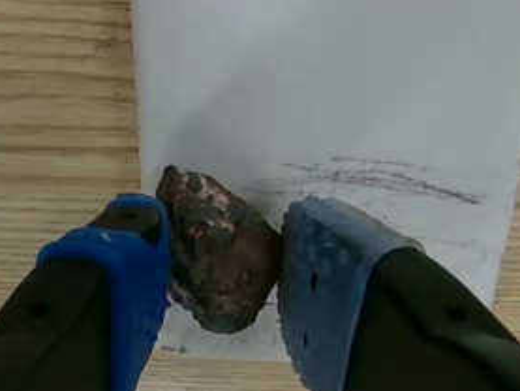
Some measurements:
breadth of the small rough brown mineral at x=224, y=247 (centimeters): 1.9
